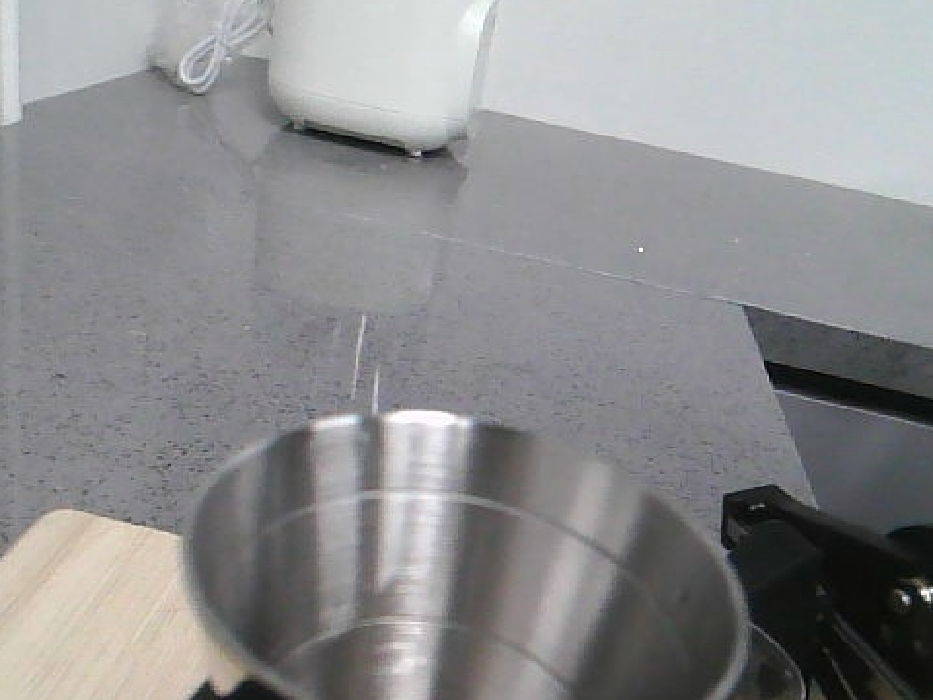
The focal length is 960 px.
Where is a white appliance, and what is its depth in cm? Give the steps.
Location: (376, 65)
Edge pixels: (269, 71), (484, 71)
Apparent size = 484 - 269 = 215 px
Actual size: about 20.1 cm
Distance from the camera = focal length * actual size / apparent size = 960 * 20.1 / 215 = 89.7 cm
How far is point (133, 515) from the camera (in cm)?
36.2
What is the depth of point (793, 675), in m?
0.24
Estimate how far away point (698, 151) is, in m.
1.20
